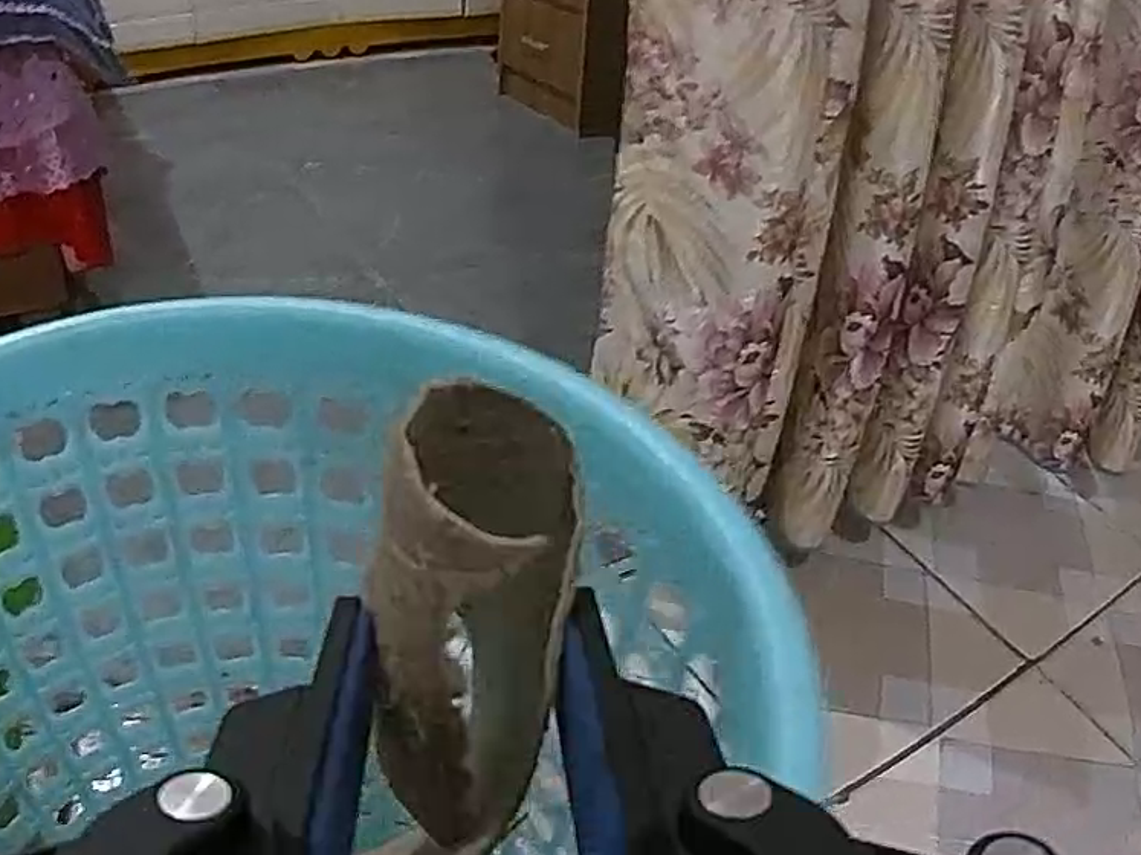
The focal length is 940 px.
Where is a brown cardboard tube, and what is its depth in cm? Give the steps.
Location: (477, 593)
Endpoints: (374, 637), (556, 670)
Apparent size = √((556 − 374)² + (670 − 637)²) = 185 px
Actual size ≈ 2.2 cm
Depth = focal length × actual size ÷ apparent size = 940 × 2.2 ÷ 185 = 11.2 cm
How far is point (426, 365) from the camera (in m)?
0.253
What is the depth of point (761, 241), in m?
0.613
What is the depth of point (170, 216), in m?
1.581
